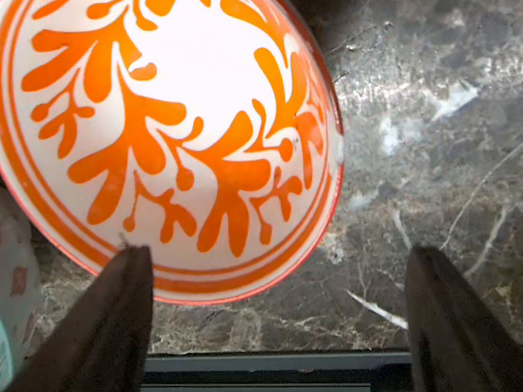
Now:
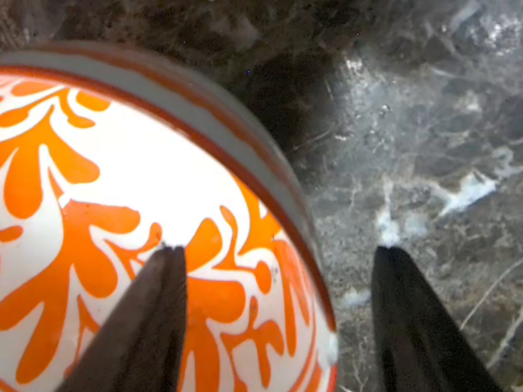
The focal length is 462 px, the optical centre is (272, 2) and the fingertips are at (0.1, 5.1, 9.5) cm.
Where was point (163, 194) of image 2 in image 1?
[206, 91]
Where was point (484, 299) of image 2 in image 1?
[470, 200]
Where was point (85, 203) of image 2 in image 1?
[143, 98]
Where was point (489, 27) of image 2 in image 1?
out of view
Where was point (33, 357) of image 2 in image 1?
[99, 208]
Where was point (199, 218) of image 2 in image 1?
[235, 111]
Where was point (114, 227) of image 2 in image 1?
[165, 119]
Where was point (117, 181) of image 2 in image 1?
[170, 80]
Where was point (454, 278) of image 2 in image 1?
[444, 180]
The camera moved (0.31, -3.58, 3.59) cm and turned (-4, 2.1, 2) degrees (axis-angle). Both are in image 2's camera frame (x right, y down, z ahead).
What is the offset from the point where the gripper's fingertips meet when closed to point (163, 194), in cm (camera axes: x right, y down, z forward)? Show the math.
Match in image 1: (206, 91)
Lens distortion: small
Without the rotation = (206, 91) rotated by (4, -2.1, -2) degrees = (192, 61)
Shift in y = 61 - 194 = -133 px
Pixels from centre = 61 - 2 = 59 px
Depth = (focal length × move down - pixels from centre × move ahead) / shift = (462 × (-3.58) - 59 × 3.59) / (-133) = (-1653.96 - 211.81) / (-133) = -1865.77 / (-133) = 14.0 cm
Right of the camera ≈ -3.3 cm
Down from the camera ≈ 5.4 cm
From the fingertips = (right, down, depth) - fingertips = (-3.3, 5.4, 14.0) - (0.1, 5.1, 9.5) = (-3.4, 0.3, 4.5) cm
Between the fingers? no
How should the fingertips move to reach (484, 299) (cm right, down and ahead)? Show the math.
Match in image 1: (470, 200)
Lens distortion: small
Without the rotation = (470, 200) rotated by (4, -2.1, -2) degrees = (451, 154)
Shift in y = 154 - 299 = -145 px
Pixels from centre = 154 - 2 = 152 px
Depth = (focal length × move down - pixels from centre × move ahead) / shift = (462 × (-3.58) - 152 × 3.59) / (-145) = (-1653.96 - 545.68) / (-145) = -2199.64 / (-145) = 15.2 cm
Right of the camera ≈ 7.0 cm
Down from the camera ≈ 9.1 cm
From the fingertips = (right, down, depth) - fingertips = (7.0, 9.1, 15.2) - (0.1, 5.1, 9.5) = (6.9, 4.0, 5.7) cm
Between the fingers? no
